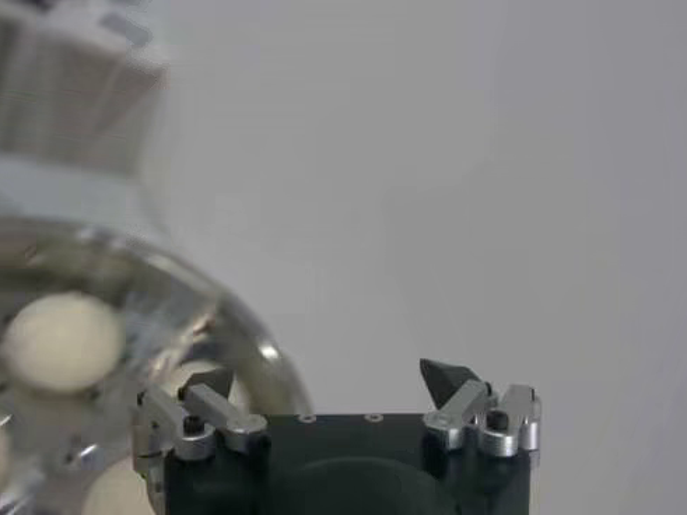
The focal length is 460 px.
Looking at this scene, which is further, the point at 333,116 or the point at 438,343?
the point at 333,116

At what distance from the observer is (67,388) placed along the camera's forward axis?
0.30 m

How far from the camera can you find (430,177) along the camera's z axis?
1.701ft

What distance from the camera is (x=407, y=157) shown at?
0.54 meters

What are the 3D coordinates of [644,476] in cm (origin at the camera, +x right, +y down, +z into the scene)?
(24.3, 17.8, 38.7)

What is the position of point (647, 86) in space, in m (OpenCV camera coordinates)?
(0.257, -0.145, 0.411)

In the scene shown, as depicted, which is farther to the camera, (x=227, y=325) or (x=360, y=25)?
(x=360, y=25)

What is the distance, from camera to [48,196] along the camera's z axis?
0.67m

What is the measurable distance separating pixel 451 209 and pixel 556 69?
0.531 ft

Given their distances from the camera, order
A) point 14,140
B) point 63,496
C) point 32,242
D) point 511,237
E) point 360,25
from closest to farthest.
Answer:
point 63,496 → point 32,242 → point 511,237 → point 360,25 → point 14,140

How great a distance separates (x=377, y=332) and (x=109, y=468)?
32.2cm

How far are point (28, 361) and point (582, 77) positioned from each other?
0.51 m

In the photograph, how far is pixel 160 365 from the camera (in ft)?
1.23

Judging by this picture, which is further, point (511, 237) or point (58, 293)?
point (511, 237)

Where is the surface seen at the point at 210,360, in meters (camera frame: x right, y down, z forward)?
(-0.116, 0.089, 0.391)

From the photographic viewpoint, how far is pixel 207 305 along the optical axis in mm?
401

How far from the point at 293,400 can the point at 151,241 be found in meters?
0.51

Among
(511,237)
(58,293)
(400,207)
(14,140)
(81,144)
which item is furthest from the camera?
(81,144)

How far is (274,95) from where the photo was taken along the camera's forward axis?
661 mm

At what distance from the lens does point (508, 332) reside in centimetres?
45.9

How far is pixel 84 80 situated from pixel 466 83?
0.72m

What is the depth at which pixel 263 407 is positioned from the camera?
364 millimetres

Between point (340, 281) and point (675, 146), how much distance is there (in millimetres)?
348
